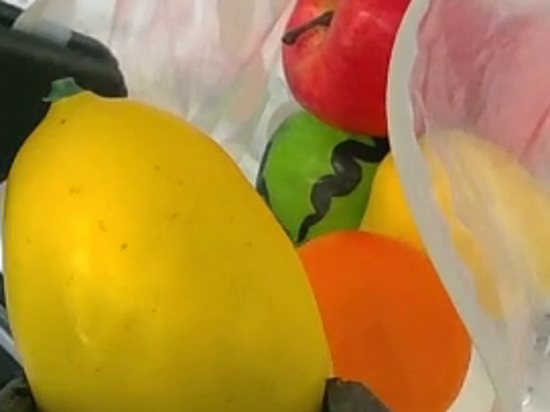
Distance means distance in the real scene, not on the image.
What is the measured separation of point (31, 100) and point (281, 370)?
7.4cm

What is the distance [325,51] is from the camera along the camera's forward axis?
11.16 inches

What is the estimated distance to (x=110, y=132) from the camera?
12.3cm

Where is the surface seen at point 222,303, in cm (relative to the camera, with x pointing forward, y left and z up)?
(11.8, 0.8, -1.5)

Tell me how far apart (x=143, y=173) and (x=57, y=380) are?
1.33 inches

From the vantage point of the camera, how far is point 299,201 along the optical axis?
0.330 metres

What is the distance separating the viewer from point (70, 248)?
0.374 ft

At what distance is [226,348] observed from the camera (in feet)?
0.383

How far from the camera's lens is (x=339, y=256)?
9.82 inches

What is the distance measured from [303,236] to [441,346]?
10.2 cm

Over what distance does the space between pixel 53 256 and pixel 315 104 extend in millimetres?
190

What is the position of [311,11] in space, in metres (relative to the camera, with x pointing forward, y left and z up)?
(0.299, -0.013, 0.070)

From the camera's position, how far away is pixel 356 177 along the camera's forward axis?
31.7 cm

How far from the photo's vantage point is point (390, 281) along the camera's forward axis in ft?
0.795

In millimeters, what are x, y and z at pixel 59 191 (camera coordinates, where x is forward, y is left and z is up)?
(118, 32, 2)

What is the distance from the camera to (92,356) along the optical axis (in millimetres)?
113

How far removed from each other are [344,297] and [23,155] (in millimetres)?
132
